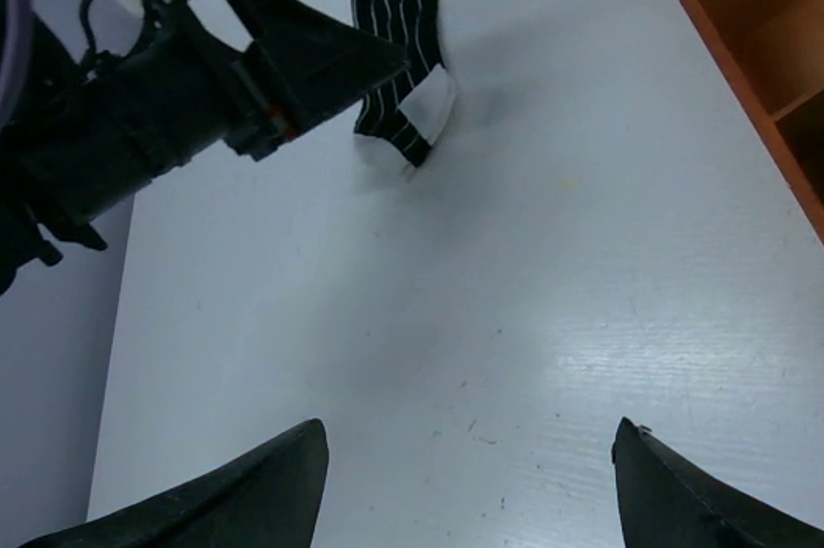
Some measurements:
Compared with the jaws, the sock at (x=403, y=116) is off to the left.
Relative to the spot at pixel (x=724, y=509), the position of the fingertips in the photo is higher.
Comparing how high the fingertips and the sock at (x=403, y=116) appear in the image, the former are lower.
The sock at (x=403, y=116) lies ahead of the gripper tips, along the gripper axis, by 34 centimeters.
